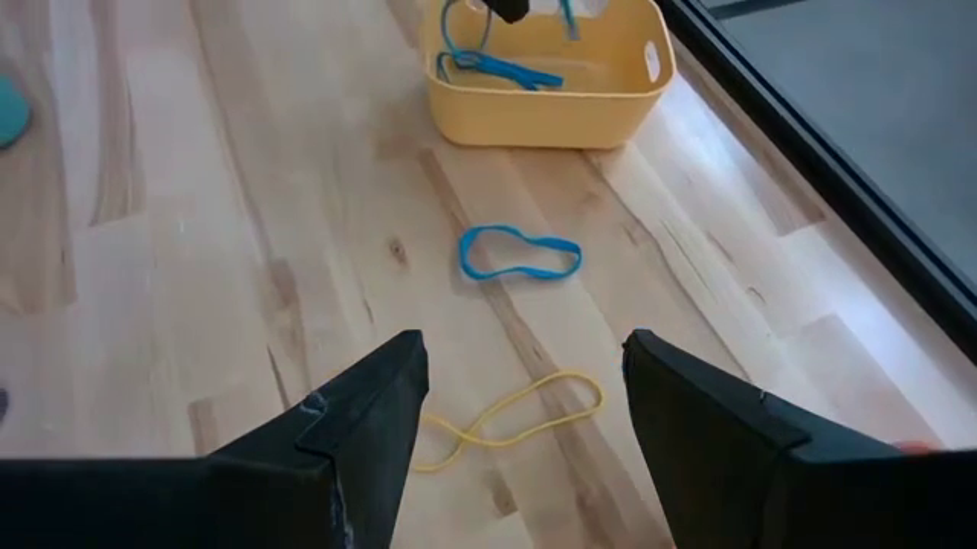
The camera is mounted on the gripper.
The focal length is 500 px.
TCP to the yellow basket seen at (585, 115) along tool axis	217 millimeters.
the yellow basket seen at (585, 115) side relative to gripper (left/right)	Right.
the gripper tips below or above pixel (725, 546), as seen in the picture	Above.
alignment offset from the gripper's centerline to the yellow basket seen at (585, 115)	Right: 48 millimeters and up: 39 millimeters.
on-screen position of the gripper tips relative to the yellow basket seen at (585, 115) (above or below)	Below.
